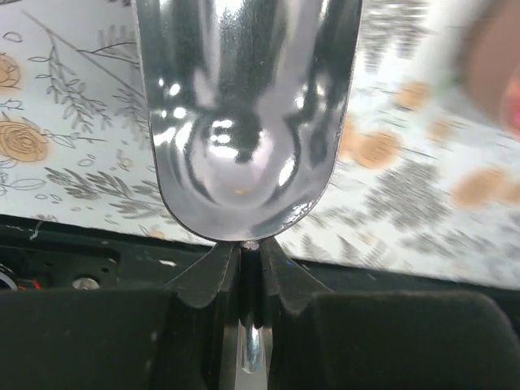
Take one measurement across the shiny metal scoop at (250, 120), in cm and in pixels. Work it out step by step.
True span ≈ 5.8 cm
Opposite edges: (150, 120), (342, 120)
Span in pixels = 342 − 150 = 192 px
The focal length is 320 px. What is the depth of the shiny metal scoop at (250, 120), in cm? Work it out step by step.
Depth = focal length × true span ÷ span in pixels = 320 × 5.8 ÷ 192 = 9.7 cm
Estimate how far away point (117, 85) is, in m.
0.16
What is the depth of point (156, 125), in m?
0.09
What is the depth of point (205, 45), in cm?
8.2
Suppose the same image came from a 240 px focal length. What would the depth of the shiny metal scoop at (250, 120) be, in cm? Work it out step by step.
Depth = focal length × true span ÷ span in pixels = 240 × 5.8 ÷ 192 = 7.2 cm
